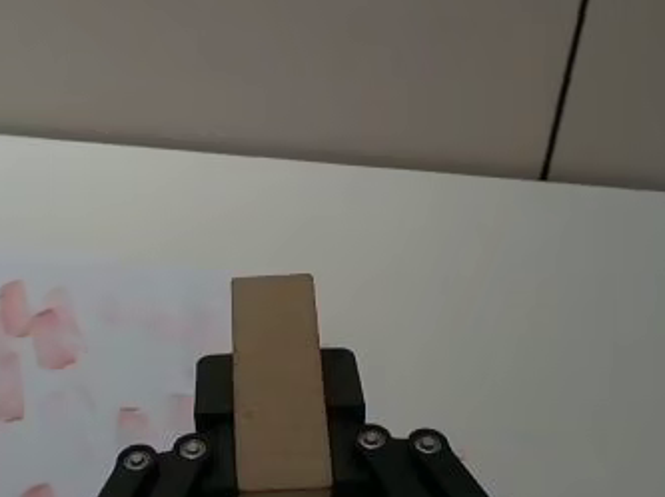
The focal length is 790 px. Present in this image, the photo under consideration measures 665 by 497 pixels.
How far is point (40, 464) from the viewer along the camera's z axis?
1.063 feet

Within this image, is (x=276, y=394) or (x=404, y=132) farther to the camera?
(x=404, y=132)

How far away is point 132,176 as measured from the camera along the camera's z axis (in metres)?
0.470

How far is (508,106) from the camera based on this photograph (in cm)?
47.4

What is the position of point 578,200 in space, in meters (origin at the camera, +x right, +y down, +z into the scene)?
(0.144, -0.029, 0.479)

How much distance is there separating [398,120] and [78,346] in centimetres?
23.4

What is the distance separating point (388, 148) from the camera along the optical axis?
498 mm

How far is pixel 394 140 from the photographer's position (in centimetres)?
49.5

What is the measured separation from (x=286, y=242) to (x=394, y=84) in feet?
0.389

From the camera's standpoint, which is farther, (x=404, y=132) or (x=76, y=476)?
(x=404, y=132)

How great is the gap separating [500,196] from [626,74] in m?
0.098

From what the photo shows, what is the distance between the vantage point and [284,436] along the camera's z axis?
155mm

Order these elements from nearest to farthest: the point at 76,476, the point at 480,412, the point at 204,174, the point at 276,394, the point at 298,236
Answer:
the point at 276,394, the point at 76,476, the point at 480,412, the point at 298,236, the point at 204,174

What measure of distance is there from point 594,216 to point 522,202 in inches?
1.59

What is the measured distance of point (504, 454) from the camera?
348 mm

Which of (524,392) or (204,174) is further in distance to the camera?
(204,174)

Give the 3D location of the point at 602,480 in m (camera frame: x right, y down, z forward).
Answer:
(0.110, 0.094, 0.344)

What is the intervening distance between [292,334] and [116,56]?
0.352 meters

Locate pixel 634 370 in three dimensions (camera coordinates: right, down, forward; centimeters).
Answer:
(13.9, 5.6, 38.7)

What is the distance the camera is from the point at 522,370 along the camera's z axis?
38.2cm

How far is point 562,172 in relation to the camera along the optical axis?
502 mm

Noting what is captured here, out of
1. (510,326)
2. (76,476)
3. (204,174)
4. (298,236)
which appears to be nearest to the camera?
(76,476)

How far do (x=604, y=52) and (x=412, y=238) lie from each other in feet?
0.494
